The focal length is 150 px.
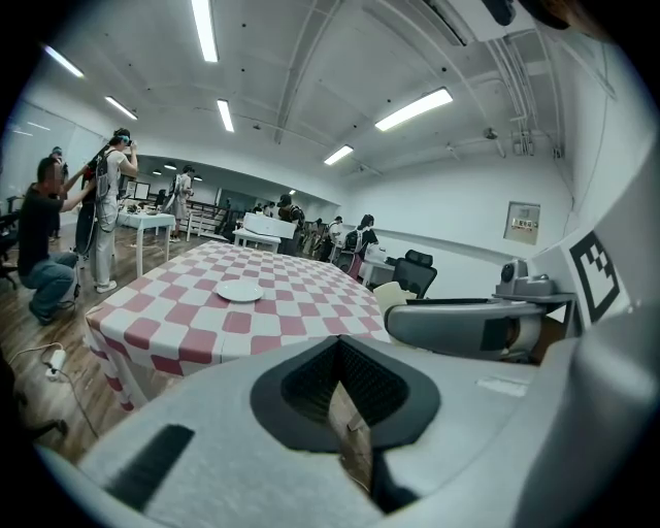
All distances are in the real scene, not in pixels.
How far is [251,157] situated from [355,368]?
210.70 inches

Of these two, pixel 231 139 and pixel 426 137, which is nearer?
pixel 426 137

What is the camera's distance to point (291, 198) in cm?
241.0

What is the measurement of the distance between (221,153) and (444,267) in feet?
19.552

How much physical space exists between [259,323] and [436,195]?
3.207 meters

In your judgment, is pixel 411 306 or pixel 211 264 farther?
pixel 211 264

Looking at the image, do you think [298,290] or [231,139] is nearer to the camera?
[298,290]

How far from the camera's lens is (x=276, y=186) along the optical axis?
16.092ft

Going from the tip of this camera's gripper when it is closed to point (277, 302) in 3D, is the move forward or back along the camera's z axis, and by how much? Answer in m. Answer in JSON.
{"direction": "forward", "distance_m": 0.369}

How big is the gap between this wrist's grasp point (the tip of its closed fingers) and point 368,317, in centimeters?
48.2

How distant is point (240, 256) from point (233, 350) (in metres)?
0.716

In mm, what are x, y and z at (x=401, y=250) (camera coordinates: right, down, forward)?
(1378, -247, 2986)

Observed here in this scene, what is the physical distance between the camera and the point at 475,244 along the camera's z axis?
1.750 meters

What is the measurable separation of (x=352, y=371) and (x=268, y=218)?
222.1 cm

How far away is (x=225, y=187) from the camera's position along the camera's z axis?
4253 millimetres

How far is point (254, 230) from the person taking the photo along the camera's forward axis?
1.934 metres

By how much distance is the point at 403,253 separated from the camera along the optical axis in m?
2.937

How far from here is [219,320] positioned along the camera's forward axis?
307mm

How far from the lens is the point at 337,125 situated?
281.8 cm

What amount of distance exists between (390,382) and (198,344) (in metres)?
0.339

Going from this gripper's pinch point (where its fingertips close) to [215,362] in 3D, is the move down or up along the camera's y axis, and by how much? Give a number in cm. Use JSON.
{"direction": "down", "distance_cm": 13.3}

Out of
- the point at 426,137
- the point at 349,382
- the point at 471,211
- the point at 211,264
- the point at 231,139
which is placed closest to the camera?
the point at 349,382

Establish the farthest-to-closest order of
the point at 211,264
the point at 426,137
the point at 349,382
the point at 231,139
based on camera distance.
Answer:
the point at 231,139 > the point at 426,137 > the point at 211,264 > the point at 349,382

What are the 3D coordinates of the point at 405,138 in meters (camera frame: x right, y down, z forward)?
(1.441, -2.462, 2.452)

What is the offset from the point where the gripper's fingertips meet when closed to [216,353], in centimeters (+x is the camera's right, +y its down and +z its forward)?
(-22.3, 11.4, 11.2)

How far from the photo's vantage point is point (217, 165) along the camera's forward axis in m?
3.384

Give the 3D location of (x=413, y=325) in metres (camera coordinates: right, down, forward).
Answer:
(0.051, 0.041, 0.090)
